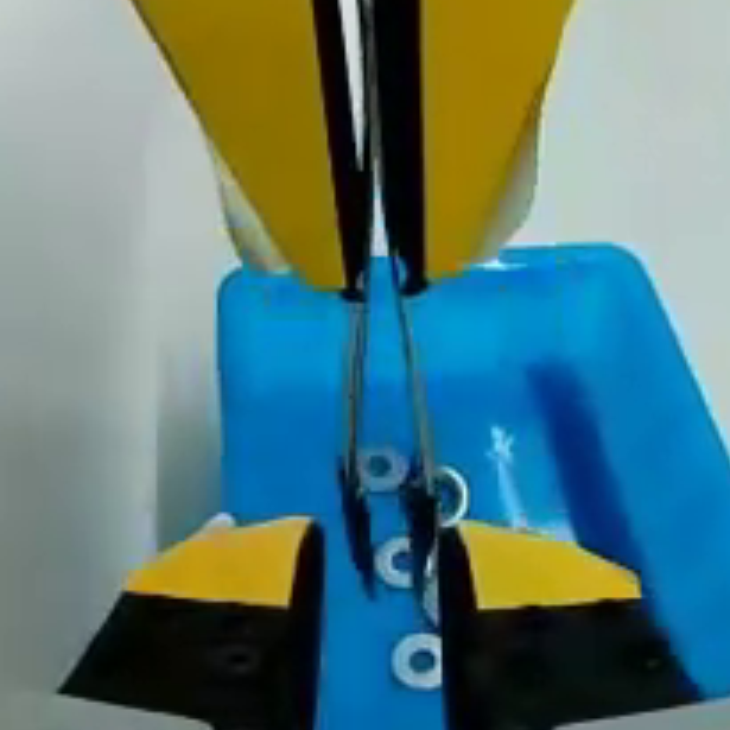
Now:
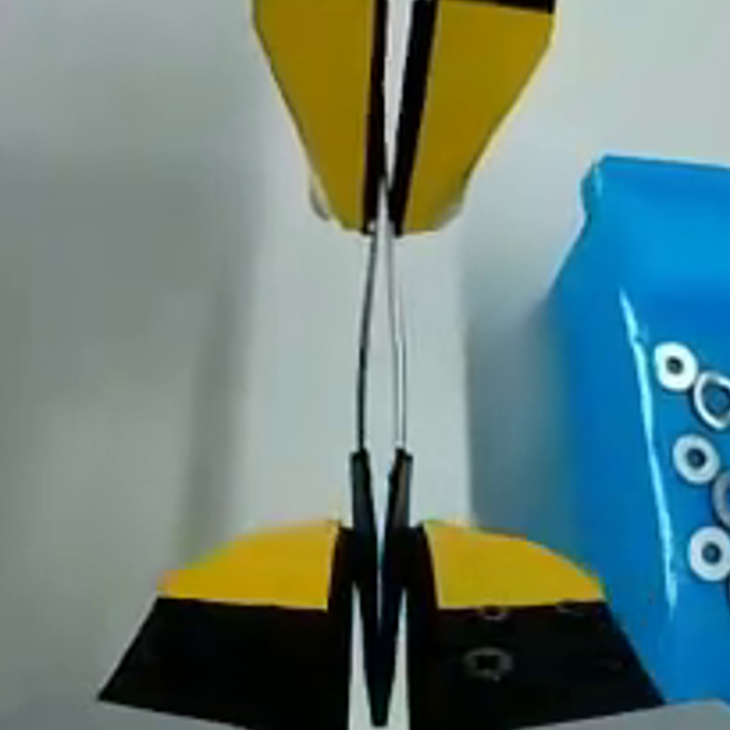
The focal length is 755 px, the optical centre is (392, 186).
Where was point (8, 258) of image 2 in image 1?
out of view
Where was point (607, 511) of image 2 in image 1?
hidden
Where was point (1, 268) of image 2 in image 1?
out of view
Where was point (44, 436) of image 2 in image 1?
out of view
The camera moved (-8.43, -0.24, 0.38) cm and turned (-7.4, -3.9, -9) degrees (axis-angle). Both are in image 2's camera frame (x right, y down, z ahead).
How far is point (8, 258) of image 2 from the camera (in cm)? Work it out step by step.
Same point in image 1: out of view, so can't triangulate
Depth by eye ≈ 20.9 cm
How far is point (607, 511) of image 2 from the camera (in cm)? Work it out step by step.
Same point in image 1: hidden, so can't triangulate
Depth by eye ≈ 16.9 cm
